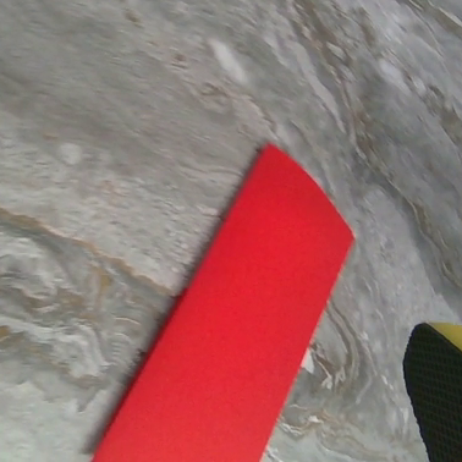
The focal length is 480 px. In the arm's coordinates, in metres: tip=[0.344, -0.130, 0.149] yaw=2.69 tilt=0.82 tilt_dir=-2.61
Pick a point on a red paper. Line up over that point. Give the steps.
Red paper: at (204, 401)
Spot straight below the gripper: (16, 305)
Offset right in the picture ≈ 0.099 m
Offset up in the picture ≈ -0.052 m
Picture right, in the arm's axes = (cos(yaw), sin(yaw)) = (cos(2.69), sin(2.69)) = (-0.900, 0.436)
Picture up, in the arm's axes = (-sin(yaw), cos(yaw)) = (-0.436, -0.900)
Move = offset right × picture right + offset up × picture up = 0.099 × (-0.900, 0.436) + (-0.052) × (-0.436, -0.900) = (-0.066, 0.090) m
Goal = tip + move = (0.344, -0.130) + (-0.066, 0.090) = (0.278, -0.040) m
Length of the move = √((-0.066)² + 0.090²) = 0.112 m
Lined up before the move (within 0.02 m)? 0.112 ≥ 0.02, so no
